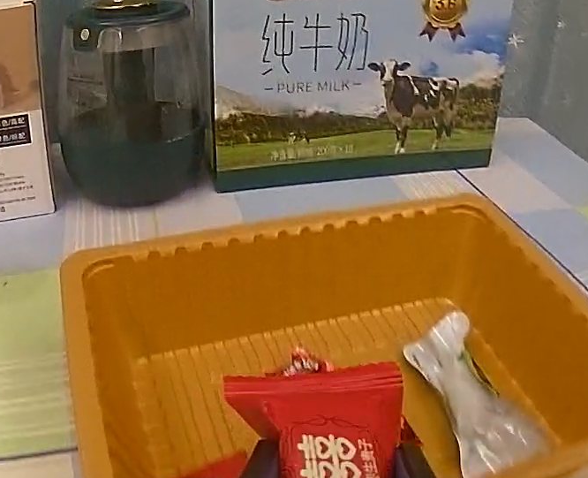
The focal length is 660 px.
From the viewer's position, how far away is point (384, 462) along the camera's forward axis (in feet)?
0.45

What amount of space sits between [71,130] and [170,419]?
10.78 inches

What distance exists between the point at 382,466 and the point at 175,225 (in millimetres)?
411

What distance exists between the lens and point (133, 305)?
370 mm

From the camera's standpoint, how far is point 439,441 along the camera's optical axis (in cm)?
33.3

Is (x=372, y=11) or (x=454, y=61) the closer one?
(x=372, y=11)

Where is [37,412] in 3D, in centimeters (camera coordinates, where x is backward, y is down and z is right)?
(-34.6, 9.5, -14.8)

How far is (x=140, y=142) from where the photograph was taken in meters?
0.51

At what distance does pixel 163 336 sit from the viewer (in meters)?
0.38

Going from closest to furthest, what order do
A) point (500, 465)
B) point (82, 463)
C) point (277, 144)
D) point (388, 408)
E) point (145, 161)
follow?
point (388, 408)
point (82, 463)
point (500, 465)
point (145, 161)
point (277, 144)

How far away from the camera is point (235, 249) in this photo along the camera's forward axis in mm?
379

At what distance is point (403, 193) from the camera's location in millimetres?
586

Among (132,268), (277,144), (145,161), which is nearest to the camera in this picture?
(132,268)

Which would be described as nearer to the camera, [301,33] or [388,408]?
[388,408]

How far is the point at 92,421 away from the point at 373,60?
402 millimetres

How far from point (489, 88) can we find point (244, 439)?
418mm

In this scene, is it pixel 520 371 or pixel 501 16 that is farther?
pixel 501 16

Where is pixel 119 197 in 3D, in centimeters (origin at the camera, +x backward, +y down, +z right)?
(-53.5, -3.6, -14.5)

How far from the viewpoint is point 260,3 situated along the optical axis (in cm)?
50.4

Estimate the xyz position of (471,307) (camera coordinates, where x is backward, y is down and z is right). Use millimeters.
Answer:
(-421, 44, 116)

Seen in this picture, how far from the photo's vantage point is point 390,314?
16.63 inches

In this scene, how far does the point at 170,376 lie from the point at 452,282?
194mm

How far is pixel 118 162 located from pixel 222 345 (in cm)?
20.2
